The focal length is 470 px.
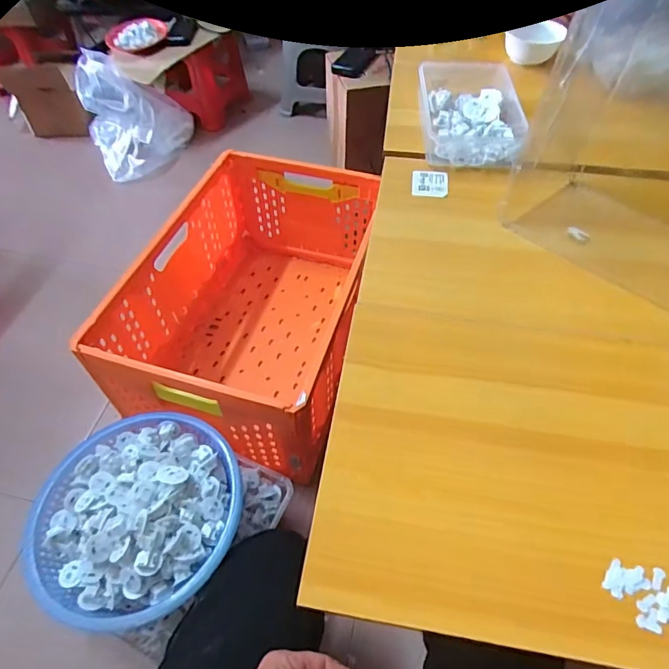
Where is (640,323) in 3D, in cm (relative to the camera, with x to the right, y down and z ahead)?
(32.7, -1.2, 50.0)

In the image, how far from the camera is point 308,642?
519 millimetres

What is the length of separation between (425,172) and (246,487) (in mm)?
558

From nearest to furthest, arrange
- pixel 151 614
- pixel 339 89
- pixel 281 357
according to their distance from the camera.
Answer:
pixel 151 614 → pixel 281 357 → pixel 339 89

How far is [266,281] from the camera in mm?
1213

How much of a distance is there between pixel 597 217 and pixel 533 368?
0.271 metres

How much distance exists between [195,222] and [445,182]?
56.7 cm

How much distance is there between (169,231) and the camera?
0.918 meters

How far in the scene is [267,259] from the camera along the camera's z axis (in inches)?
48.90

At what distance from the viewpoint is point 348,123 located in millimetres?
1284

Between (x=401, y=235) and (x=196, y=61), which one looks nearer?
(x=401, y=235)

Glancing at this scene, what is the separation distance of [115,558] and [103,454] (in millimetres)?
158

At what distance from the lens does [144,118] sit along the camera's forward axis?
1449 mm

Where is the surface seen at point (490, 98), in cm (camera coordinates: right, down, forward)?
(25.1, -37.9, 75.2)

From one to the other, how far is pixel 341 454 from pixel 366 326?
0.136 metres

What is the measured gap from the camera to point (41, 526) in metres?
0.623

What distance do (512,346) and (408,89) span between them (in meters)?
0.536

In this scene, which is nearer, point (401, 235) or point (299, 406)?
point (401, 235)

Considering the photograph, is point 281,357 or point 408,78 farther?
point 281,357

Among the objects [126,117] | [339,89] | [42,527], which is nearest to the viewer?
[42,527]

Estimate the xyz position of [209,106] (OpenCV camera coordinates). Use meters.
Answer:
(-0.436, -0.795, 1.633)

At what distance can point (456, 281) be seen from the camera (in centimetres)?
54.1

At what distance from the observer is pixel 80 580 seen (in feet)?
1.967
